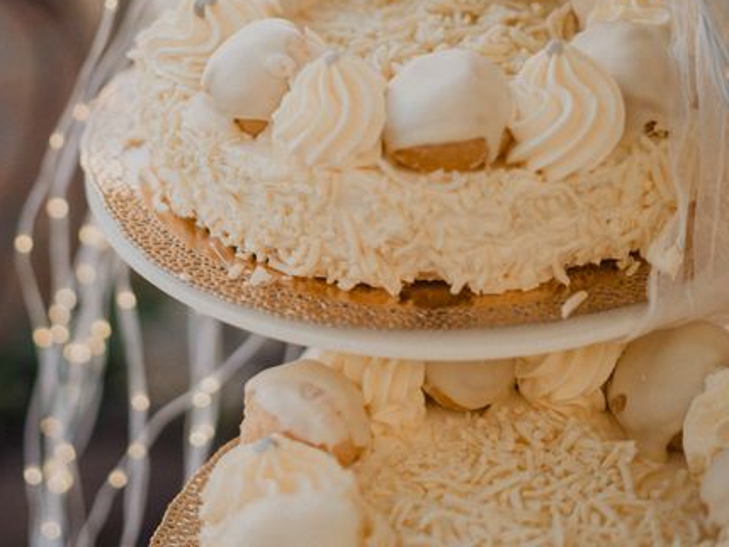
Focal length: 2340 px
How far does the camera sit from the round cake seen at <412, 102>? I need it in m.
0.972 m
